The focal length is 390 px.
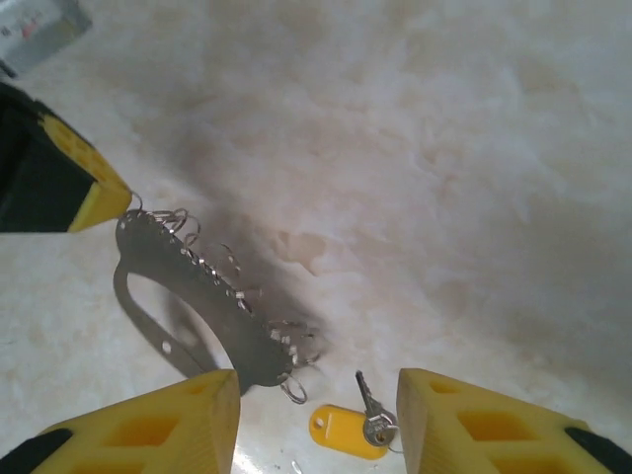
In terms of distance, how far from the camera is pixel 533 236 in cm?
22.8

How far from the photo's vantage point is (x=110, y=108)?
16.12 inches

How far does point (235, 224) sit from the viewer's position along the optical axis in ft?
0.997

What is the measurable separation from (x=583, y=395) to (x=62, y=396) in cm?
36.0

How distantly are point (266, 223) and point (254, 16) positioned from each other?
0.224 m

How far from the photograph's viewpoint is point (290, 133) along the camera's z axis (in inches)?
12.39

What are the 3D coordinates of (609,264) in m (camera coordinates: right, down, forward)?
(0.160, 0.013, 0.210)

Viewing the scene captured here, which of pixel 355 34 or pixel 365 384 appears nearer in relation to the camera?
pixel 365 384

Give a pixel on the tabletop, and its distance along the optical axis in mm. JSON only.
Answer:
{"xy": [445, 148], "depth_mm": 265}

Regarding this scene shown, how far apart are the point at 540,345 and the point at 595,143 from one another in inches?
4.99

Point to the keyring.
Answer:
(158, 252)

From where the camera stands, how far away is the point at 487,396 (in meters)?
0.075

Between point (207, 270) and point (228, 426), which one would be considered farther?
point (207, 270)

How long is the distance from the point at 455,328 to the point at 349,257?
8.0cm

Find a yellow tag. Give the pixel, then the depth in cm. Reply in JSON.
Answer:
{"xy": [341, 432], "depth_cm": 22.7}

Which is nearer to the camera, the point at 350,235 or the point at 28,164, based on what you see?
the point at 28,164

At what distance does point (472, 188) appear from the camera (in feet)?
0.818

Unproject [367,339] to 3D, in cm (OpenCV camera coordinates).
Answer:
(3.2, 6.1, 24.1)

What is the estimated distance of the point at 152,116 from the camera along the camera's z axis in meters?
0.381

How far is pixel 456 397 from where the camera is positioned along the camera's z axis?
0.075 meters
